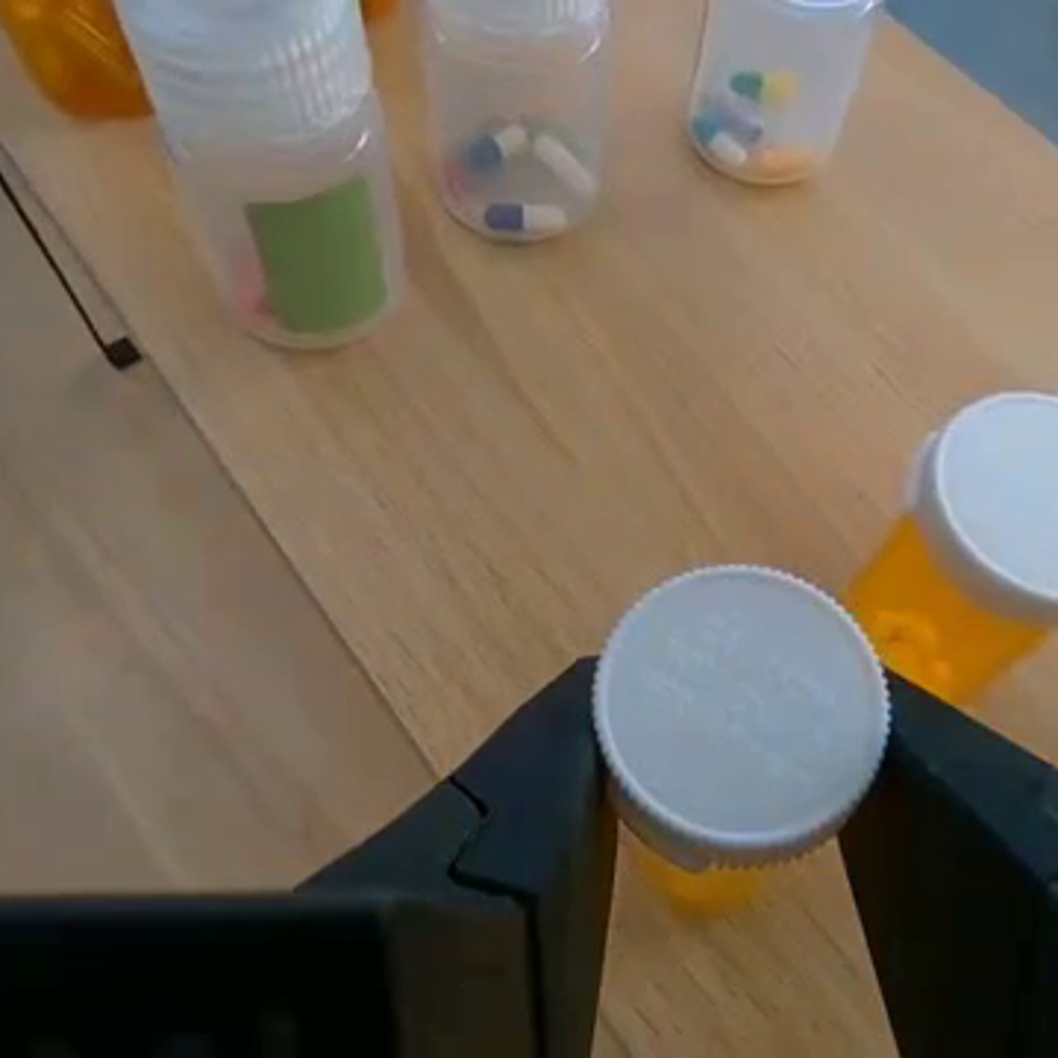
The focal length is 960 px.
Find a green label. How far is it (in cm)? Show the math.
Location: (324, 260)
Edges: (261, 275), (378, 246)
Apparent size = √((378 − 261)² + (275 − 246)²) = 121 px
True size ≈ 2.0 cm
Depth = focal length × true size / apparent size = 960 × 2.0 / 121 = 15.9 cm
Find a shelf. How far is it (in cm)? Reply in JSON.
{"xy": [392, 474], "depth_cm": 16.4}
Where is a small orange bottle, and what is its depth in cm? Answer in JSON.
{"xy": [739, 721], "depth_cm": 8.4}
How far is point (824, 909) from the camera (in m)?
0.137
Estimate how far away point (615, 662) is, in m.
0.087
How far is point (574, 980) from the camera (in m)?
0.075
